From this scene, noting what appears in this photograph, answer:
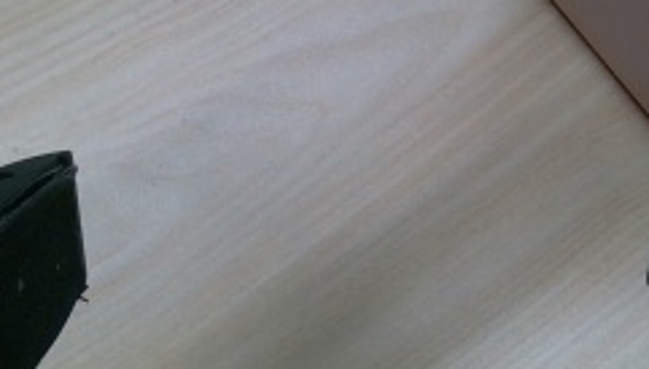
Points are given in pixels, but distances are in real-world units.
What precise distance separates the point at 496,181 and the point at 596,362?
56 millimetres

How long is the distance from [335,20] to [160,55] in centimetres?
5.8

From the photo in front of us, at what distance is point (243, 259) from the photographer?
6.66 inches

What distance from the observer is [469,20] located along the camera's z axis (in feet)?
0.630

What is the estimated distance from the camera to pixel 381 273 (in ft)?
0.555

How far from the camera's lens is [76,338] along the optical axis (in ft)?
0.531

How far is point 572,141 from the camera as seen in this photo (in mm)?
182

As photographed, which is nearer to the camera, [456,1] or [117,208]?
[117,208]

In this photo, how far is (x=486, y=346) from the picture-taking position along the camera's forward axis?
16.5cm

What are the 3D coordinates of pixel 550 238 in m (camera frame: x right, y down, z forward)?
(0.066, 0.015, 0.173)

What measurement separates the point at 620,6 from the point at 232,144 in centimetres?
11.7

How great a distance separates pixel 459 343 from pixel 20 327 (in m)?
0.120

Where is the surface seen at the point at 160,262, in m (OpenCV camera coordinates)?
(-0.047, 0.022, 0.168)

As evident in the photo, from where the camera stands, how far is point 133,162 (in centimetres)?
17.6

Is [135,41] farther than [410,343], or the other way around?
[135,41]

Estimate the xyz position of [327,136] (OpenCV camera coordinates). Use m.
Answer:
(0.001, -0.015, 0.180)

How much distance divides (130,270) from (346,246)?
0.062 m

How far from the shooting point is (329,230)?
0.172m

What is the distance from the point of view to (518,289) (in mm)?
169

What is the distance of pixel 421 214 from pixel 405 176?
0.012 m
